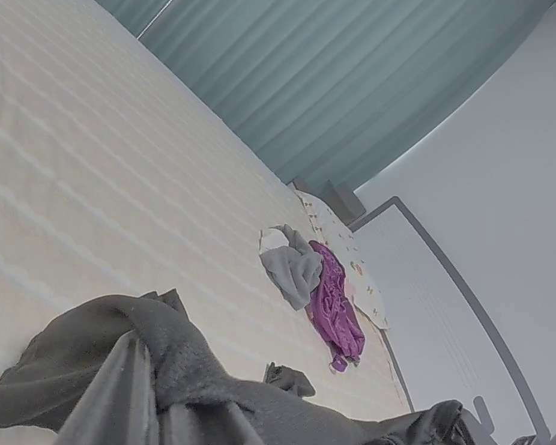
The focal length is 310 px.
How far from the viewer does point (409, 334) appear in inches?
56.43

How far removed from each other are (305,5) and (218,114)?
0.784 metres

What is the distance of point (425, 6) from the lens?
5.300ft

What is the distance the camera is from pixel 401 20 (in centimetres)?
164.0

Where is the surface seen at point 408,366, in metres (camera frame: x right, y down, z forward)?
(0.590, 0.612, 1.344)

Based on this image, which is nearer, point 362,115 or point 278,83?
point 278,83

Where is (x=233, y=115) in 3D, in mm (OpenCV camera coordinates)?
(-237, -630, 1770)

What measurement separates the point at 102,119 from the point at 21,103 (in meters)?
0.185

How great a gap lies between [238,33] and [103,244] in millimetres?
1552

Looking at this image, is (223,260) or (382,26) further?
(382,26)

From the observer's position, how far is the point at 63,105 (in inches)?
16.06

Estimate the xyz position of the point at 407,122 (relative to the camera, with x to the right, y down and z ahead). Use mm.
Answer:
(891, -620, 2061)

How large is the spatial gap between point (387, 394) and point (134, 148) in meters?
1.169

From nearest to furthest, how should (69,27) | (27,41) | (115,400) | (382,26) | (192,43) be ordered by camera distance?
(115,400)
(27,41)
(69,27)
(192,43)
(382,26)

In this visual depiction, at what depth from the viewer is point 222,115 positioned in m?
1.753

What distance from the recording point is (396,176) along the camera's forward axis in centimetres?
210.3

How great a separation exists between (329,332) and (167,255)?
536mm

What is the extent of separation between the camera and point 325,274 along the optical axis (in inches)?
33.05

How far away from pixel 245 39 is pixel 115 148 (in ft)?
4.431

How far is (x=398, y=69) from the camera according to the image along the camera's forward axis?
181.6 cm

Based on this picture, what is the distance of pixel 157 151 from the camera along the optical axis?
2.069ft

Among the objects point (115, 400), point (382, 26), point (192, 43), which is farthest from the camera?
point (382, 26)

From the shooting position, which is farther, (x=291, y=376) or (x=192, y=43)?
(x=192, y=43)
